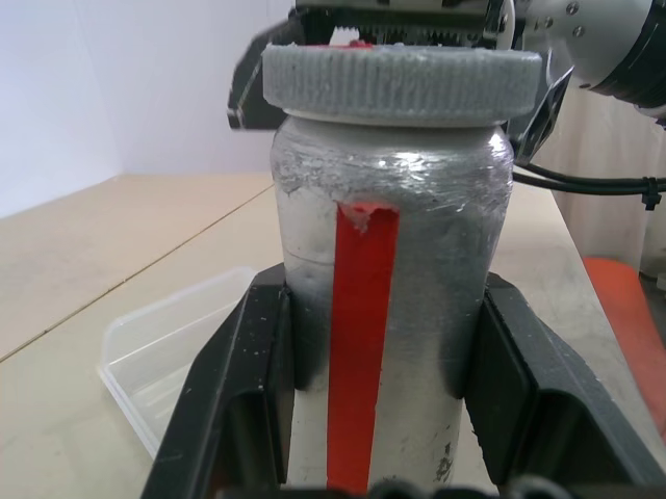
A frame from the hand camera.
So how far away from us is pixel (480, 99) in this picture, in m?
Maybe 0.06 m.
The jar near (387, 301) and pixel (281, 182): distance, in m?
They're about 0.03 m apart.
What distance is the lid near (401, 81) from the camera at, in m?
0.06 m.
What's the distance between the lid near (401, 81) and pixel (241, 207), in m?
approx 0.51 m
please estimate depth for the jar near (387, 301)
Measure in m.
That's 0.07 m.
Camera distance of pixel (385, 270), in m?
0.06 m.
